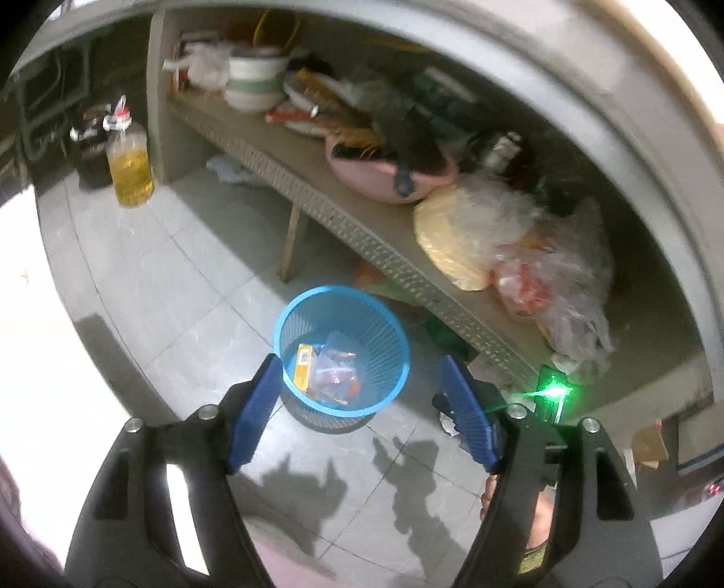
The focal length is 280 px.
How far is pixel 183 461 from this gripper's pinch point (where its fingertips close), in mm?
92

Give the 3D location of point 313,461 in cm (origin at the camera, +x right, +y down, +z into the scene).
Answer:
(-11.4, 39.3, 53.8)

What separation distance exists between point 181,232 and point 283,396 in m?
0.592

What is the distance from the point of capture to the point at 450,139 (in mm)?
591

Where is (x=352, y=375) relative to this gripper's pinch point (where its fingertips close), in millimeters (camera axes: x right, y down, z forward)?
(-25, 166, 492)

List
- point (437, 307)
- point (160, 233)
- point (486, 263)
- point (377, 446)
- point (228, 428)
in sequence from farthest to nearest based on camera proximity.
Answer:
point (160, 233) → point (377, 446) → point (437, 307) → point (486, 263) → point (228, 428)

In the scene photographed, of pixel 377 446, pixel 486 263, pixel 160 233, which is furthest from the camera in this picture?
pixel 160 233

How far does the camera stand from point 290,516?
445 millimetres

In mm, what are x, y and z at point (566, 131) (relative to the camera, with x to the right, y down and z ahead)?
(192, -148, 179)

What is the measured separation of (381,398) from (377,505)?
32.3 cm

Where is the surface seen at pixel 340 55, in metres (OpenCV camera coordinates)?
(-0.076, -0.753, 0.663)

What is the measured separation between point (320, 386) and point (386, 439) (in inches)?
8.88

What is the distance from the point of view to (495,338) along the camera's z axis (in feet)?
1.383

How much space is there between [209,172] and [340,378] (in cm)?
90.4

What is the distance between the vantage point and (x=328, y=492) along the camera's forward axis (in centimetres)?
50.5

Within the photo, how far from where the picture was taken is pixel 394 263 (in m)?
0.455

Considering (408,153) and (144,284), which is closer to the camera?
(408,153)

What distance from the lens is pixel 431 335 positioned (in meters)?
0.808

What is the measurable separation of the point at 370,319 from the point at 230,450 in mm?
524

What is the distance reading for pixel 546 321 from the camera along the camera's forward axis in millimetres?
437

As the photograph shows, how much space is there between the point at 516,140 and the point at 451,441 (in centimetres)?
80.1

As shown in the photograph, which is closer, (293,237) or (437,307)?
(437,307)

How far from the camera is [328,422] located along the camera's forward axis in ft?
1.968

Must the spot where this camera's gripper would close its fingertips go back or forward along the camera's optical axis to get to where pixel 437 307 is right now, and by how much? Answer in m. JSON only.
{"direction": "forward", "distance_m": 0.325}

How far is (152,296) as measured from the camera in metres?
0.596

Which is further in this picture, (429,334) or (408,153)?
(429,334)

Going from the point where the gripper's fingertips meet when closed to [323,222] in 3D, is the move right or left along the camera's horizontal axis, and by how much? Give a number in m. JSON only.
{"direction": "left", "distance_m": 0.072}
